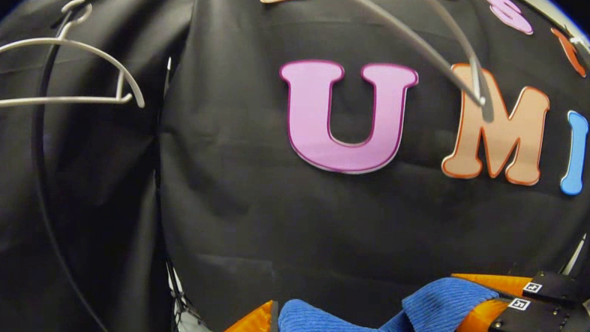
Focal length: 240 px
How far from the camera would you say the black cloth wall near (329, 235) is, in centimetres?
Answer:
roughly 54.9 centimetres
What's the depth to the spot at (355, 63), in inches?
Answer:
roughly 19.5 inches
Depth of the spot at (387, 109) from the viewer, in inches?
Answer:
roughly 19.7 inches
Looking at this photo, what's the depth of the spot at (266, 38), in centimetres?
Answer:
roughly 54.5 centimetres
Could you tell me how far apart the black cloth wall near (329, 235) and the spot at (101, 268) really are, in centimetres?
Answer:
roughly 58.1 centimetres
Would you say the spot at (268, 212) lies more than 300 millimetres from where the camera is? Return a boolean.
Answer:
true
